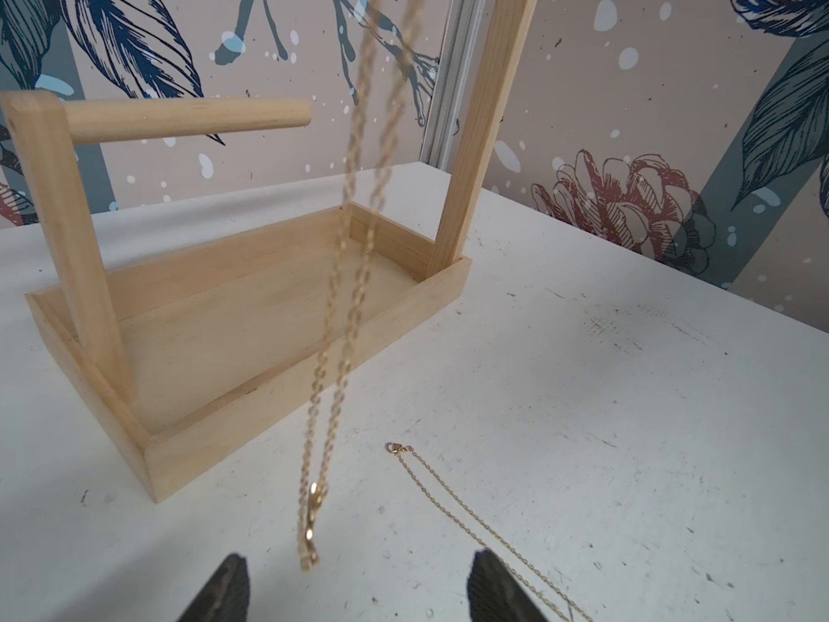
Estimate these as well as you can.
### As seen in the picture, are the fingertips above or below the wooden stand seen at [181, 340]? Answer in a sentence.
The fingertips appear below the wooden stand seen at [181, 340] in the picture.

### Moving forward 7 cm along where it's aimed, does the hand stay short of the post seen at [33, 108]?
yes

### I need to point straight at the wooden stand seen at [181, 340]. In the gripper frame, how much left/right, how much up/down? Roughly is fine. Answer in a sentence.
To center the wooden stand seen at [181, 340] on the tool axis, the gripper moves 12 cm to the left and 4 cm down.

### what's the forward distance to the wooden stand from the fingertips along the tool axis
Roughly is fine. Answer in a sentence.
It's 19 cm.

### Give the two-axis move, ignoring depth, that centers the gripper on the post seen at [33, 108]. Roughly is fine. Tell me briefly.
Approximately 12 cm to the left and 9 cm up.

